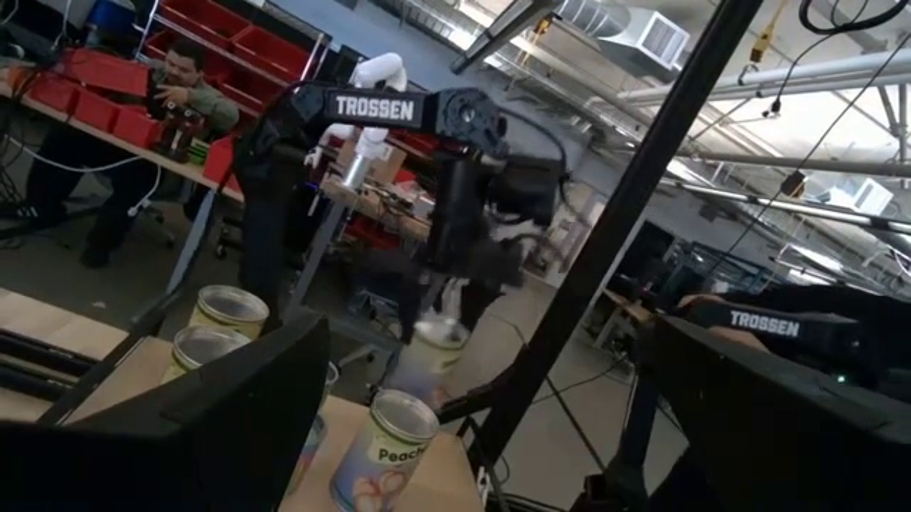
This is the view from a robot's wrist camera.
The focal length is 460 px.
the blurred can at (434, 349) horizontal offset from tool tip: 3.7 centimeters to the left
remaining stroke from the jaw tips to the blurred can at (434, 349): 33.8 centimeters
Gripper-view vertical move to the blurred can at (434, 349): down
